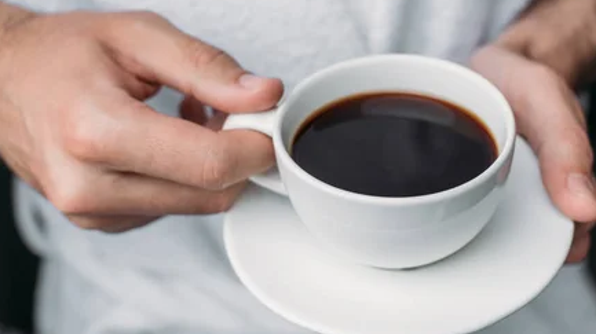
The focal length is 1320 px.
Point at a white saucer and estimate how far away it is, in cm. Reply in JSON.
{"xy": [402, 293], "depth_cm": 54.4}
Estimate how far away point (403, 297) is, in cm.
54.1
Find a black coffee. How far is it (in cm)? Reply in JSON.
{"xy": [394, 146], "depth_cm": 57.5}
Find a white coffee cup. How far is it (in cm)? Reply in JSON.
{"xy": [388, 215], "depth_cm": 51.1}
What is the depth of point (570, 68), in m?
0.686
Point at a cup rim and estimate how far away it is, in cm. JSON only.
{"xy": [397, 199], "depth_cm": 50.8}
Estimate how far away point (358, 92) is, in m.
0.583
